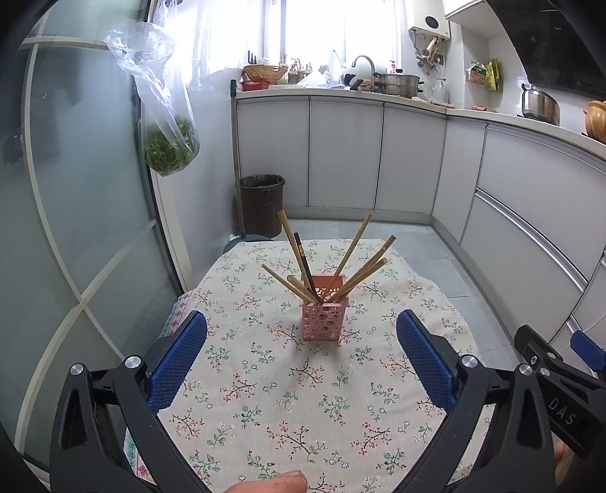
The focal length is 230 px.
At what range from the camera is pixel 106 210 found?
0.907ft

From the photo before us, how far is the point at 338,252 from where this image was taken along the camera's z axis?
63.0 cm

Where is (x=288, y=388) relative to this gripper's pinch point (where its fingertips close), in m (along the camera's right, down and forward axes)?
(-0.023, 0.185, 0.187)

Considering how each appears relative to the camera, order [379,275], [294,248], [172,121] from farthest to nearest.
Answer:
1. [379,275]
2. [294,248]
3. [172,121]

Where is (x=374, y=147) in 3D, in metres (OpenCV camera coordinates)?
(0.398, -0.557, 1.166)

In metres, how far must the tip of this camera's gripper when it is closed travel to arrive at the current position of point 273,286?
0.397

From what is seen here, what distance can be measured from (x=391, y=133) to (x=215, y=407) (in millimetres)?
1361

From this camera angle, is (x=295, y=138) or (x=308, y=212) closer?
(x=295, y=138)

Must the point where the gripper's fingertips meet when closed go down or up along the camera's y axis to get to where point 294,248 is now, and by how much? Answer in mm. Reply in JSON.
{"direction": "up", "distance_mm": 35}

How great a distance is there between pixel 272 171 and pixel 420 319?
1117 mm

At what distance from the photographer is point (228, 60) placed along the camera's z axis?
853 mm

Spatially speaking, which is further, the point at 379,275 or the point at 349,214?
the point at 349,214

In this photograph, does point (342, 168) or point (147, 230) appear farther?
point (342, 168)

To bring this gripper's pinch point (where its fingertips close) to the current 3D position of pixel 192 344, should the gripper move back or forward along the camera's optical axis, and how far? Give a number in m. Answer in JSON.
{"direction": "back", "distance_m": 0.040}

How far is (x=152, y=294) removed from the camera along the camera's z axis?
0.432m

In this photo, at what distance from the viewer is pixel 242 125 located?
3.741 ft

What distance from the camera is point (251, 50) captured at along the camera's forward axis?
1120 millimetres

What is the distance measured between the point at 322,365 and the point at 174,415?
0.863 feet

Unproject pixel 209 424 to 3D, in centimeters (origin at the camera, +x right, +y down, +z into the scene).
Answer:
(-13.8, 26.0, 25.0)

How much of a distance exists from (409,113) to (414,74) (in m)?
0.707

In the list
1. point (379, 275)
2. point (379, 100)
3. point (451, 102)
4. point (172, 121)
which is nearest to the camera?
point (172, 121)

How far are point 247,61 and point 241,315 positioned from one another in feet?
4.968

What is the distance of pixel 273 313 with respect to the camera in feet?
1.492

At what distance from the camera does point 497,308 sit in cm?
70.1

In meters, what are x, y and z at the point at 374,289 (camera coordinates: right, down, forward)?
(0.163, 0.094, 0.505)

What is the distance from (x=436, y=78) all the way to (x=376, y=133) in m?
0.983

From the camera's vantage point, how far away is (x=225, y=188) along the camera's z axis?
3.592ft
